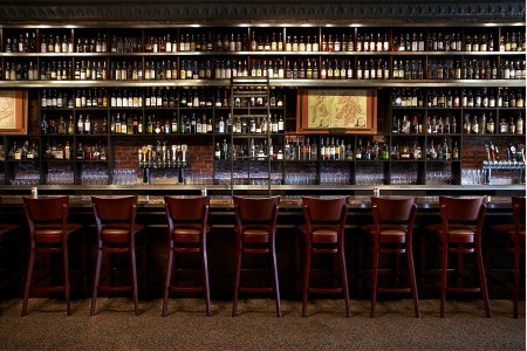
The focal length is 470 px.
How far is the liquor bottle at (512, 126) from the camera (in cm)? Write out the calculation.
Edge pixels: (512, 116), (512, 134)
Physical size ≈ 26.3 cm
Size in the image = 134 - 116 = 18 px
Depth = focal length × physical size / size in the image = 470 × 26.3 / 18 = 686.7 cm
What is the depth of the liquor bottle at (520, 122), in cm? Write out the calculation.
Edge pixels: (520, 113), (520, 134)
Physical size ≈ 30.7 cm
Size in the image = 134 - 113 = 21 px
Depth = focal length × physical size / size in the image = 470 × 30.7 / 21 = 687.1 cm
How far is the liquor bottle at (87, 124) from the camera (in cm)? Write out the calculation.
Edge pixels: (87, 114), (87, 133)
Physical size ≈ 27.5 cm
Size in the image = 133 - 114 = 19 px
Depth = focal length × physical size / size in the image = 470 × 27.5 / 19 = 680.3 cm
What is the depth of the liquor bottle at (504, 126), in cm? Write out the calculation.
Edge pixels: (503, 117), (503, 133)
Physical size ≈ 23.1 cm
Size in the image = 133 - 117 = 16 px
Depth = focal length × physical size / size in the image = 470 × 23.1 / 16 = 678.6 cm
